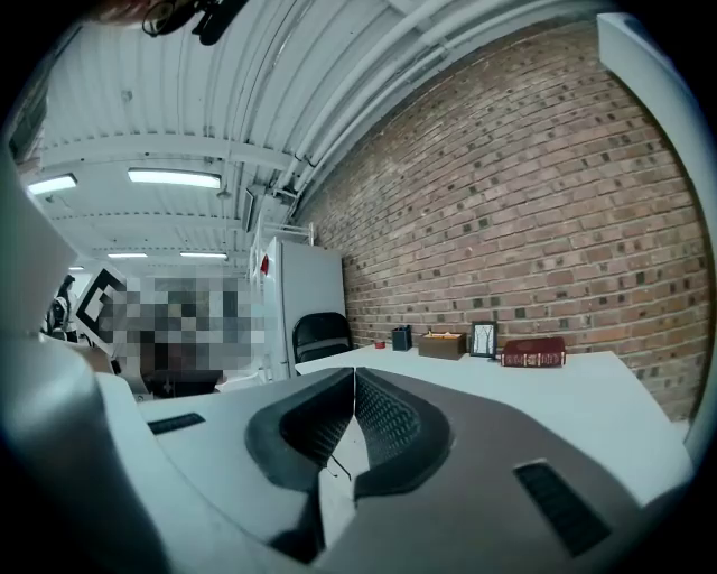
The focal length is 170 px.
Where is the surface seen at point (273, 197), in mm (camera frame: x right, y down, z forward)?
(-1198, -1251, 2174)

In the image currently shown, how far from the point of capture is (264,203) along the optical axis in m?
2.267

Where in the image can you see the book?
(533, 351)

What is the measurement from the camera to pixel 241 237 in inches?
139.67

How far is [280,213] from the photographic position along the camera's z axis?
2608 millimetres

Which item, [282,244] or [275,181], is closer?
[282,244]

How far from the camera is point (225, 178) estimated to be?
5.500 ft

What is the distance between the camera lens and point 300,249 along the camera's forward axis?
47.81 inches

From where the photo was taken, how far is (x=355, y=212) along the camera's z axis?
140.2 centimetres

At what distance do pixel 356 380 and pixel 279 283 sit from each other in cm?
111.3

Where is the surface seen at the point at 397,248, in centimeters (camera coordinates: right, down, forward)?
(26.2, -22.8, 105.7)

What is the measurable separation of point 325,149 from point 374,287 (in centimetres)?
144.0

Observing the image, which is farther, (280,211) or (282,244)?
(280,211)

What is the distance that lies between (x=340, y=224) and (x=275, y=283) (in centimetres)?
86.6

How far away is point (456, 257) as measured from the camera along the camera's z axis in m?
0.762

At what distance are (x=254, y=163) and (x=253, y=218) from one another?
1.259 m

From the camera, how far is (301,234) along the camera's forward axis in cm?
199.3

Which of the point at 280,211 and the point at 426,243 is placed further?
the point at 280,211
